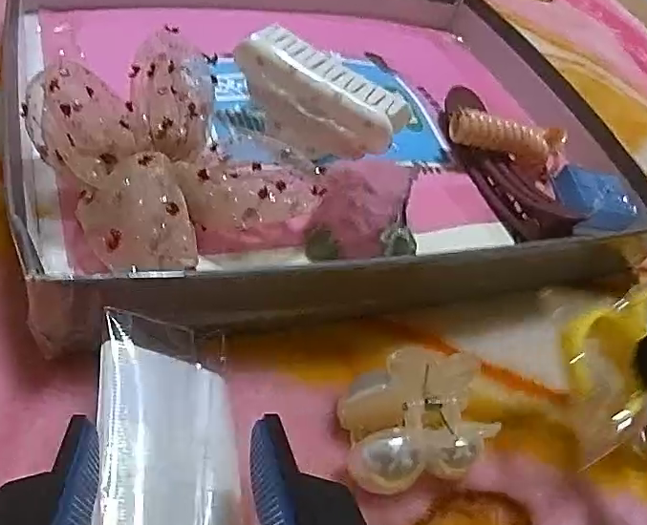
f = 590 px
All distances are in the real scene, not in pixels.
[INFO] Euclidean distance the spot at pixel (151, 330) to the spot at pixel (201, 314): 0.6 inches
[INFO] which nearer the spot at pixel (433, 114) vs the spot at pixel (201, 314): the spot at pixel (201, 314)
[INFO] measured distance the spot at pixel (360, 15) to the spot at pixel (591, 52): 11.2 inches
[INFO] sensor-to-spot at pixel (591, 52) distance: 20.2 inches
